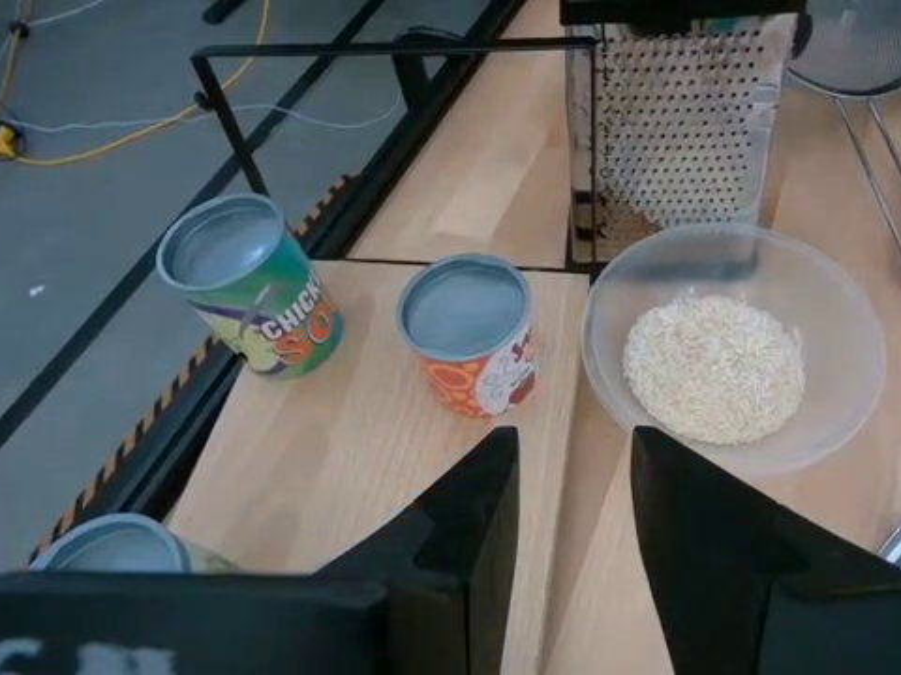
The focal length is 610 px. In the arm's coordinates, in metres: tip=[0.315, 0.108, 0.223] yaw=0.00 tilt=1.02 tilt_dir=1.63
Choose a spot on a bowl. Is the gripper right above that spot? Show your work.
Bowl: pixel (734, 347)
Where the gripper would land: below the image
Gap right in the image ≈ 0.100 m
Gap up in the image ≈ 0.169 m
Image right, in the arm's axes = (cos(yaw), sin(yaw)) = (cos(0.00), sin(0.00)) = (1.000, 0.000)
Image up, in the arm's axes = (-sin(yaw), cos(yaw)) = (0.000, 1.000)
Move = gap right * image right + gap up * image up = 0.100 * (1.000, 0.000) + 0.169 * (0.000, 1.000) = (0.100, 0.169) m
Goal = tip + move = (0.315, 0.108) + (0.100, 0.169) = (0.415, 0.277) m
Length of the move = sqrt(0.100^2 + 0.169^2) = 0.196 m
Lined up (within 0.02 m)? 0.196 >= 0.02, so no
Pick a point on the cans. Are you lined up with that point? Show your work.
Cans: pixel (470, 336)
Where the gripper would land: below the image
Gap right in the image ≈ -0.045 m
Gap up in the image ≈ 0.130 m
Image right, in the arm's axes = (cos(yaw), sin(yaw)) = (cos(0.00), sin(0.00)) = (1.000, 0.000)
Image up, in the arm's axes = (-sin(yaw), cos(yaw)) = (0.000, 1.000)
Move = gap right * image right + gap up * image up = -0.045 * (1.000, 0.000) + 0.130 * (0.000, 1.000) = (-0.045, 0.130) m
Goal = tip + move = (0.315, 0.108) + (-0.045, 0.130) = (0.270, 0.238) m
Length of the move = sqrt((-0.045)^2 + 0.130^2) = 0.138 m
Lined up (within 0.02 m)? 0.138 >= 0.02, so no
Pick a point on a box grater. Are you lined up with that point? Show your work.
Box grater: pixel (680, 130)
Where the gripper would land: below the image
Gap right in the image ≈ 0.070 m
Gap up in the image ≈ 0.240 m
Image right, in the arm's axes = (cos(yaw), sin(yaw)) = (cos(0.00), sin(0.00)) = (1.000, 0.000)
Image up, in the arm's axes = (-sin(yaw), cos(yaw)) = (0.000, 1.000)
Move = gap right * image right + gap up * image up = 0.070 * (1.000, 0.000) + 0.240 * (0.000, 1.000) = (0.070, 0.240) m
Goal = tip + move = (0.315, 0.108) + (0.070, 0.240) = (0.385, 0.348) m
Length of the move = sqrt(0.070^2 + 0.240^2) = 0.250 m
Lined up (within 0.02 m)? 0.250 >= 0.02, so no
